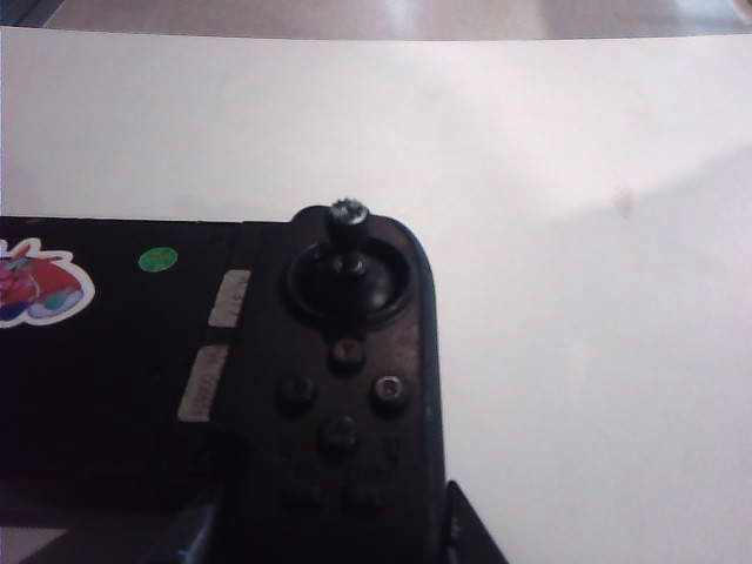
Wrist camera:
The axial distance from the jaws to the cartoon sticker @ column 45, row 288 is 2.2 in.
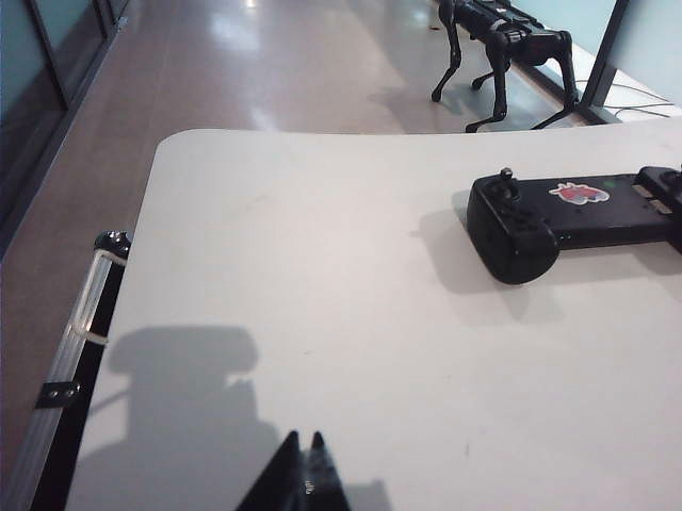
The axial distance from the jaws to the cartoon sticker @ column 577, row 194 is 13.2 in.
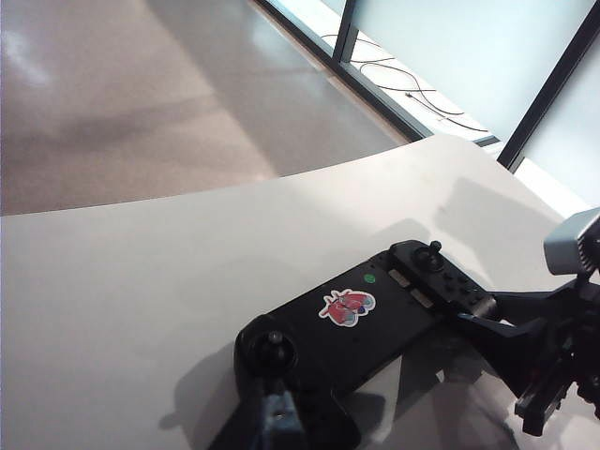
The axial distance from the jaws to the cartoon sticker @ column 347, row 305 is 8.2 in.
